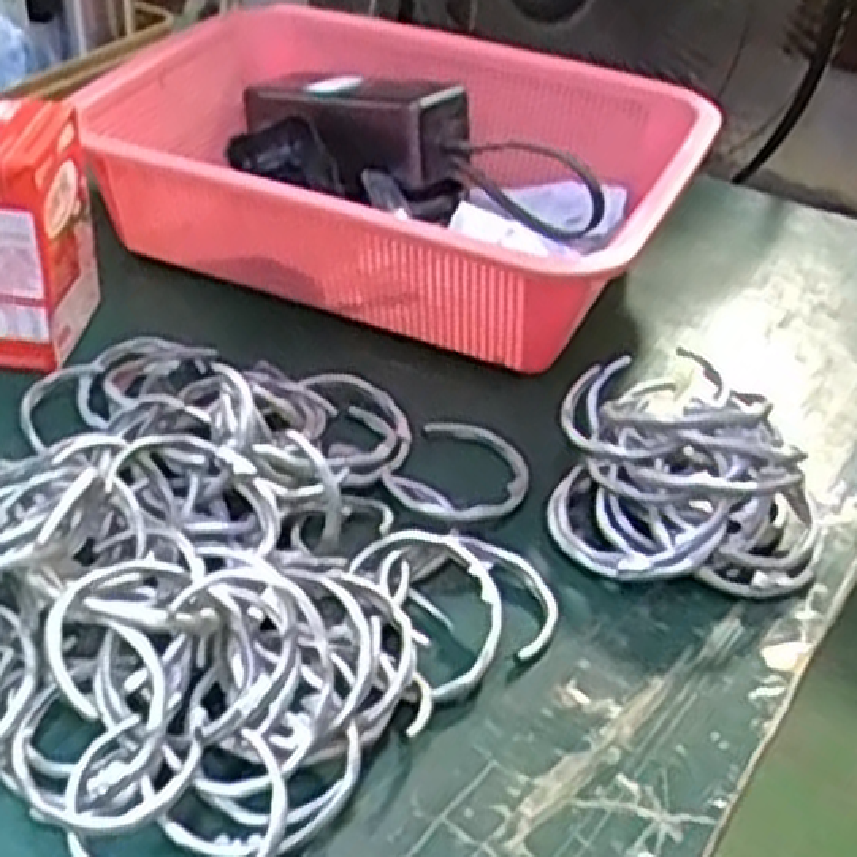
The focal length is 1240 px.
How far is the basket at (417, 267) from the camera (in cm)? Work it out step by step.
Edges: (74, 94), (651, 238)
Actual span ≈ 31.0 cm
Apparent span = √((651 − 74)² + (238 − 94)²) = 595 px
Depth = focal length × actual span ÷ apparent span = 1240 × 31.0 ÷ 595 = 64.6 cm
